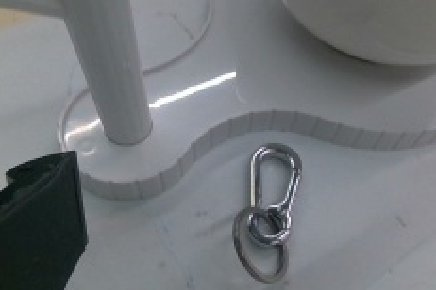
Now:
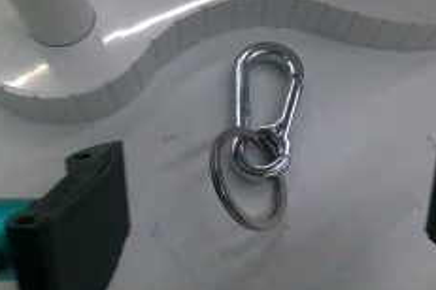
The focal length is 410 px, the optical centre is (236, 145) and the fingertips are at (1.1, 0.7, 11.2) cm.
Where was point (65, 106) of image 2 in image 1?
[129, 188]
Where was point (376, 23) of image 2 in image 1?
[355, 131]
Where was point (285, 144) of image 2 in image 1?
[288, 219]
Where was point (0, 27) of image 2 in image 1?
[88, 131]
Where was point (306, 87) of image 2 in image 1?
[304, 177]
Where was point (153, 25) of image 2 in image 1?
[193, 131]
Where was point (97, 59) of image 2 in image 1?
[154, 155]
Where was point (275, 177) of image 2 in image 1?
[279, 244]
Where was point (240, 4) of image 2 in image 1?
[255, 116]
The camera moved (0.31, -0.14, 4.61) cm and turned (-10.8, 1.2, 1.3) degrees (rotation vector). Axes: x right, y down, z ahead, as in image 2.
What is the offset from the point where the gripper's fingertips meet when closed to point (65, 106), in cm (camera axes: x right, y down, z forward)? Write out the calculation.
Match in image 1: (129, 188)
Lens distortion: small
Corrected for the turn = (129, 188) rotated by (10.8, -1.2, -1.3) degrees = (120, 113)
Parallax in x = 120 − 65 = 55 px
Pixels from centre = 120 − 236 = -116 px
Depth = (focal length × move right − pixels from centre × move ahead) / parallax = (410 × 0.31 − (-116) × 4.61) / 55 = (127.1 − (-534.76)) / 55 = 661.86 / 55 = 12.0 cm
Right of the camera = (x − centre x) × depth / focal length = (65 − 236) × 12.0 / 410 = -5.0 cm
Down from the camera = (y − centre y) × depth / focal length = (106 − 145) × 12.0 / 410 = -1.1 cm
Offset = (right, down, depth) − fingertips = (-5.0, -1.1, 12.0) − (1.1, 0.7, 11.2) = (-6.1, -1.8, 0.8) cm
Between the fingers? no
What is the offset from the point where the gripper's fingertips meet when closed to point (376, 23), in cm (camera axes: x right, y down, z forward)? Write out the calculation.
Match in image 1: (355, 131)
Lens distortion: small
Corrected for the turn = (355, 131) rotated by (10.8, -1.2, -1.3) degrees = (347, 50)
Parallax in x = 347 − 376 = -29 px
Pixels from centre = 347 − 236 = 111 px
Depth = (focal length × move right − pixels from centre × move ahead) / parallax = (410 × 0.31 − 111 × 4.61) / (-29) = (127.1 − 511.71) / (-29) = -384.61 / (-29) = 13.3 cm
Right of the camera = (x − centre x) × depth / focal length = (376 − 236) × 13.3 / 410 = 4.5 cm
Down from the camera = (y − centre y) × depth / focal length = (23 − 145) × 13.3 / 410 = -4.0 cm
Offset = (right, down, depth) − fingertips = (4.5, -4.0, 13.3) − (1.1, 0.7, 11.2) = (3.4, -4.7, 2.1) cm
Between the fingers? no
